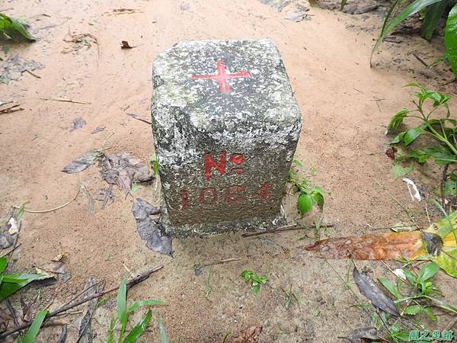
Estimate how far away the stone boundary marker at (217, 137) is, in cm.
29.9
